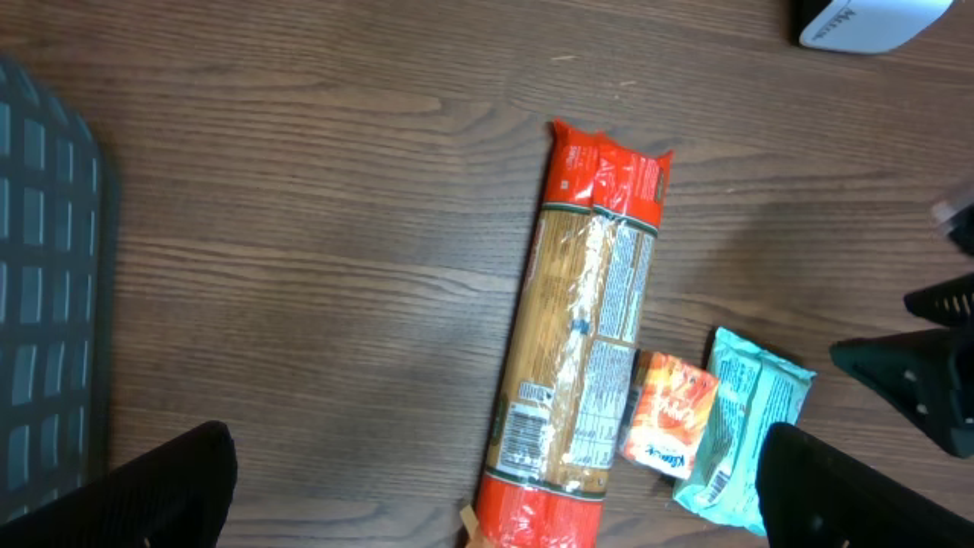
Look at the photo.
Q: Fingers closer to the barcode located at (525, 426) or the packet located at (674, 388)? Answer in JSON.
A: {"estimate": "barcode"}
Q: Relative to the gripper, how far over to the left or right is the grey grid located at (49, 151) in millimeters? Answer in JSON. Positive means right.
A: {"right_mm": -226}
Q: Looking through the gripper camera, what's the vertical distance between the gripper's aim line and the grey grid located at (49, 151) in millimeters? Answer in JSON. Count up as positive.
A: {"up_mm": 19}
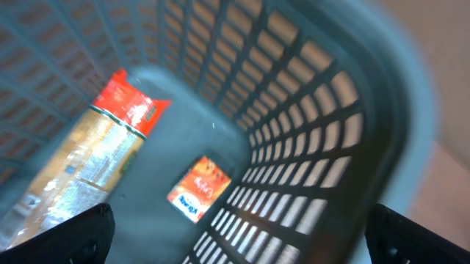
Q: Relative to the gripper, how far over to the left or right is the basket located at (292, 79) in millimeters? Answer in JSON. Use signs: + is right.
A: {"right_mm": 53}
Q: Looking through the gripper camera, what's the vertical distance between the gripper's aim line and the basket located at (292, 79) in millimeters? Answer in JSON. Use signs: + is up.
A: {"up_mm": 19}
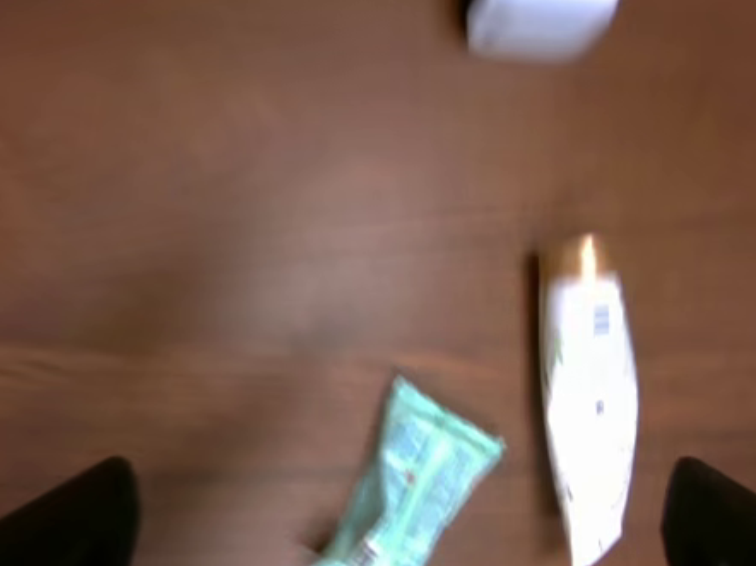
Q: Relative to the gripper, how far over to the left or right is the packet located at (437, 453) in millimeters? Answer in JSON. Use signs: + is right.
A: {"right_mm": 28}
